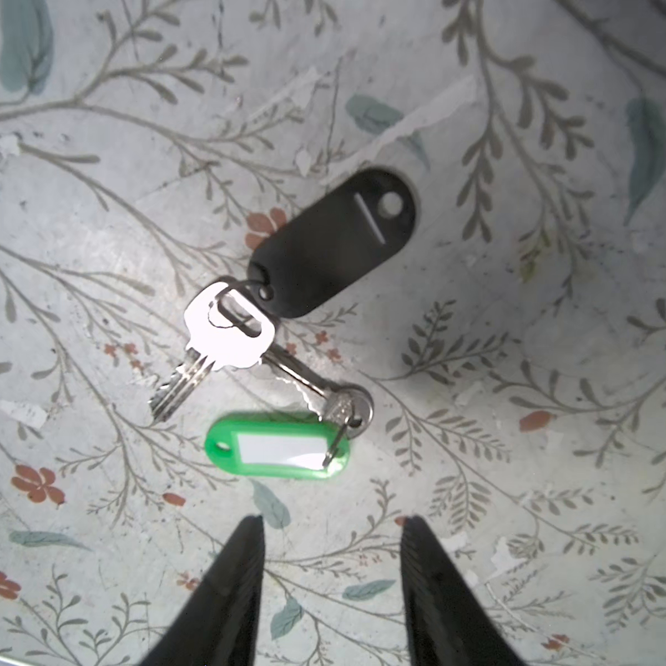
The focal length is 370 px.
**If the gripper were directly over the silver key at (225,329) but should be over the black oval fob at (334,241), which way should it shift to correct the error, left or right?**
Right.

**In pixel coordinates where y counts downward from the top row, which of the black oval fob at (334,241) or the green tag at (277,447) has the smaller y value?**
The black oval fob.

**If the robot grabbed the black oval fob at (334,241) when it meant to grab the silver key at (225,329), did it err to the left or right?**
Right.

